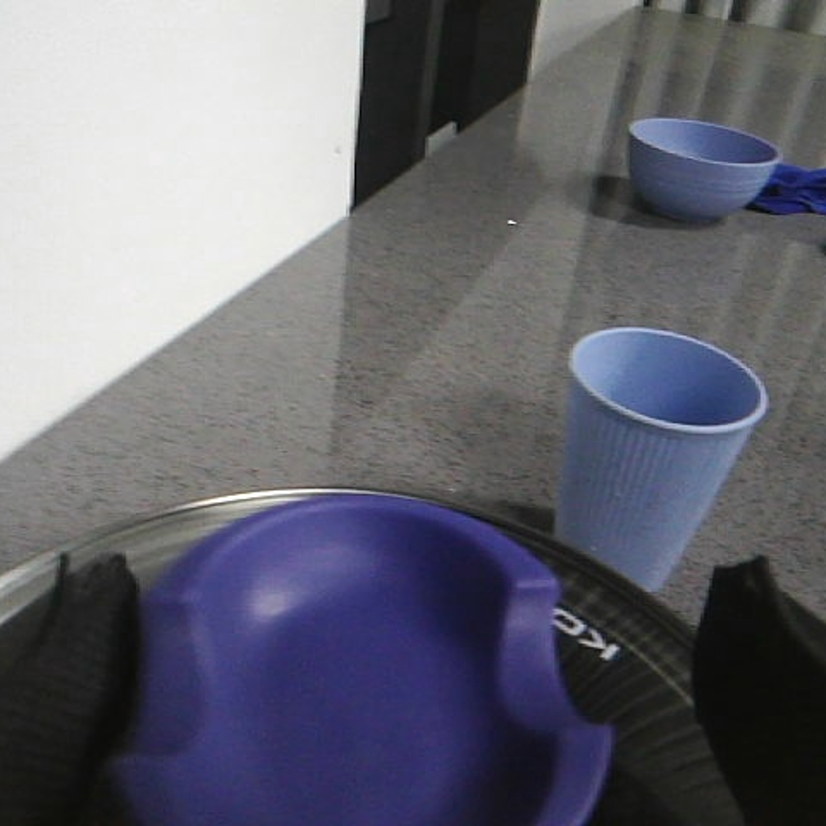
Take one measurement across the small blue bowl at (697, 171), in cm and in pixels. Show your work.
Actual size ≈ 13.1 cm
Edges: (628, 163), (768, 179)
Size in the image = √((768 - 628)² + (179 - 163)²) = 141 px
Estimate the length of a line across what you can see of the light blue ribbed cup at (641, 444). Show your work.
Actual size ≈ 7.2 cm
Edges: (568, 403), (718, 489)
Size in the image = √((718 - 568)² + (489 - 403)²) = 173 px
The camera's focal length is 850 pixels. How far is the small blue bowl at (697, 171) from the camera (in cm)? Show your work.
Depth = focal length · actual size / size in the image = 850 · 13.1 / 141 = 79.0 cm
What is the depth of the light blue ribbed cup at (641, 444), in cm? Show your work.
Depth = focal length · actual size / size in the image = 850 · 7.2 / 173 = 35.4 cm
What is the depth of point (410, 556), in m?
0.128
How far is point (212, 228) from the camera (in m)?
0.552
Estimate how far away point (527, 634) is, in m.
0.119
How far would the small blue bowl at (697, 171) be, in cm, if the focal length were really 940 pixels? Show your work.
Depth = focal length · actual size / size in the image = 940 · 13.1 / 141 = 87.3 cm
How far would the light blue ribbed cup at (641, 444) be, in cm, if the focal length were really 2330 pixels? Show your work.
Depth = focal length · actual size / size in the image = 2330 · 7.2 / 173 = 97.0 cm
